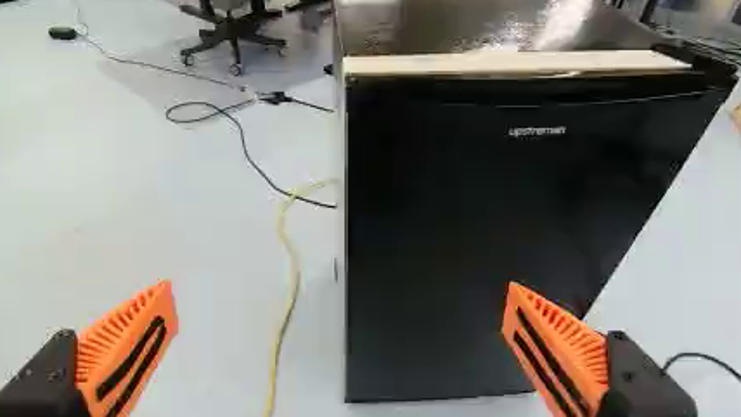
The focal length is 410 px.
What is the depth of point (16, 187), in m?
1.601
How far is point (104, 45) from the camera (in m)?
2.762
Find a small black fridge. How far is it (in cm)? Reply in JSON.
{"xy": [521, 123], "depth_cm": 49.9}
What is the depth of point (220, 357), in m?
1.054
